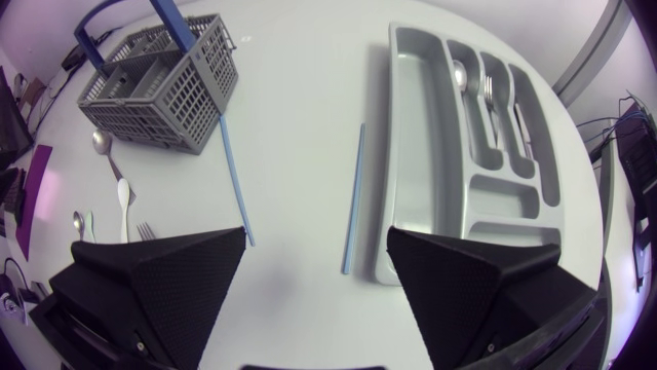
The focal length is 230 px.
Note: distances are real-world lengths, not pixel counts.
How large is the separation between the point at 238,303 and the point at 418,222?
0.691 ft

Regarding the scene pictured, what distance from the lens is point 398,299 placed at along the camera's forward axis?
20.5 cm

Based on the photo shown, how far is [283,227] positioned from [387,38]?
36.7 cm

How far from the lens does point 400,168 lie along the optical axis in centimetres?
26.0

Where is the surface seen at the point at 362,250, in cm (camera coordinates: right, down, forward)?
(4.5, 7.9, 22.7)

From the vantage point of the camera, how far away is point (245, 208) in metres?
0.248

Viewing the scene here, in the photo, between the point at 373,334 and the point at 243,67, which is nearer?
the point at 373,334

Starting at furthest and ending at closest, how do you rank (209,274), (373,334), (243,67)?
1. (243,67)
2. (373,334)
3. (209,274)

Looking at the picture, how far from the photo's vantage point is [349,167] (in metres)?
0.265

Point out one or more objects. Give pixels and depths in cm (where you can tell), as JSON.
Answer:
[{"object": "grey drawer organizer", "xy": [411, 154], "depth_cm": 26.7}, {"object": "spoon", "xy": [459, 76]}, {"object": "fork", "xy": [489, 91], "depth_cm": 30.3}]

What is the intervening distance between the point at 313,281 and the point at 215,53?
284mm

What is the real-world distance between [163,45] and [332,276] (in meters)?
0.381

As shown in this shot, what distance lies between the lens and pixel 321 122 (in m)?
0.289

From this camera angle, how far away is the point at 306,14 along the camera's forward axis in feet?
1.323

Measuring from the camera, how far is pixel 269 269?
0.222 metres

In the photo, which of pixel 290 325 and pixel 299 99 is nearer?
pixel 290 325

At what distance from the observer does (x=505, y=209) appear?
0.736 ft

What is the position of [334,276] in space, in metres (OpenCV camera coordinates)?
(0.015, 0.104, 0.217)
